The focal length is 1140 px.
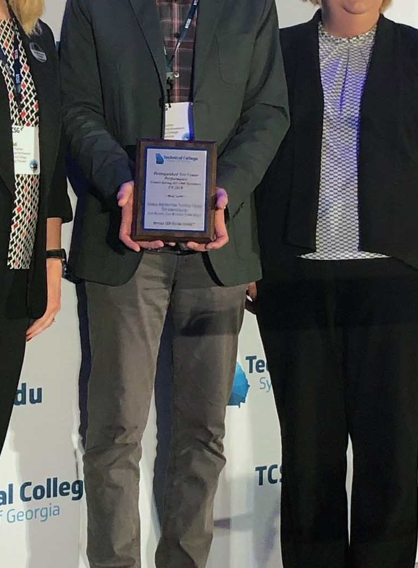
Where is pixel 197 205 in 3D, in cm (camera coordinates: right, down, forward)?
(-3, -18, 257)

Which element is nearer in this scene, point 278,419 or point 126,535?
point 126,535

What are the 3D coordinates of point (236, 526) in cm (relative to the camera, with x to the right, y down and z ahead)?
(8, 72, 336)

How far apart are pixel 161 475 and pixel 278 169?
94 centimetres

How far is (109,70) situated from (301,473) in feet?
3.72

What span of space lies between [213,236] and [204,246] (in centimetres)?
5

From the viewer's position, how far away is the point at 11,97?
244 cm

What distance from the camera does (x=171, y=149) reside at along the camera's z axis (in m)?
2.58

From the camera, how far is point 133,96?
2731 mm

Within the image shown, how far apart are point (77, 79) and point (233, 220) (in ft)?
1.68

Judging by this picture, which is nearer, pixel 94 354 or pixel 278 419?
pixel 94 354

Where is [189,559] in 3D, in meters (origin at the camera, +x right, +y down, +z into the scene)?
(-0.05, 0.70, 2.88)

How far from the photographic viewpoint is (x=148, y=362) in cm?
276

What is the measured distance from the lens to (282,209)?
2.88 metres

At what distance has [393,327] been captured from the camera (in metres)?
2.86

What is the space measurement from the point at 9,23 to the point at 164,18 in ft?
1.44

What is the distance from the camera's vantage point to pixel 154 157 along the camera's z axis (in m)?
2.57

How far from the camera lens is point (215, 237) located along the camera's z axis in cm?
262

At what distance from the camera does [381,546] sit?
292cm

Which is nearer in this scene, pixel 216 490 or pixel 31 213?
pixel 31 213

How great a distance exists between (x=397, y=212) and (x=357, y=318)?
281 mm
